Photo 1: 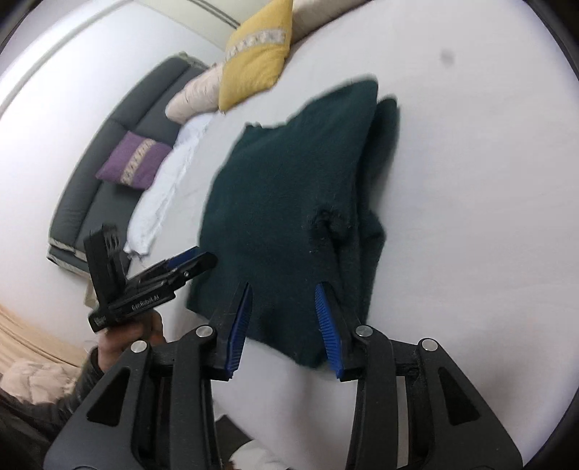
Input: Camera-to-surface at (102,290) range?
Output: 16.2 cm
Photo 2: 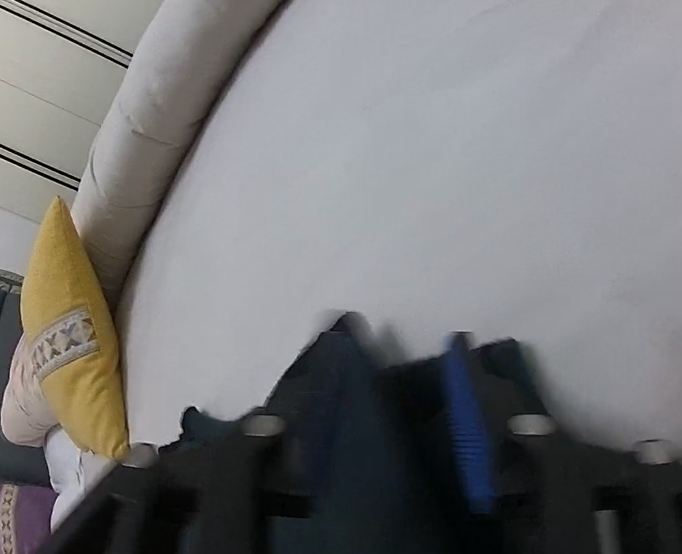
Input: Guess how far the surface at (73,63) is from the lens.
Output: 152.7 cm
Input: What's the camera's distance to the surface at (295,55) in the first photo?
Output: 44.7 cm
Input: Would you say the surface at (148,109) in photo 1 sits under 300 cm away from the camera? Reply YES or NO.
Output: YES
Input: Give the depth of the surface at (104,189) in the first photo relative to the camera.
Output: 119.1 cm
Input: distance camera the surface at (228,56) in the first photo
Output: 54.1 cm
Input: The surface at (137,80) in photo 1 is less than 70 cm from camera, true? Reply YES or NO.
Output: NO
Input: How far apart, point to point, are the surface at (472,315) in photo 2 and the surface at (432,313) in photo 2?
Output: 1.5 cm
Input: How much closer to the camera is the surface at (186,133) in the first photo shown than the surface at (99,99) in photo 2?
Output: 57.5 cm
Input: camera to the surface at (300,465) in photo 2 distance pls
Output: 7.6 cm
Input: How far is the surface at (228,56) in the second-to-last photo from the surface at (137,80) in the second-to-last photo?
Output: 182.5 cm
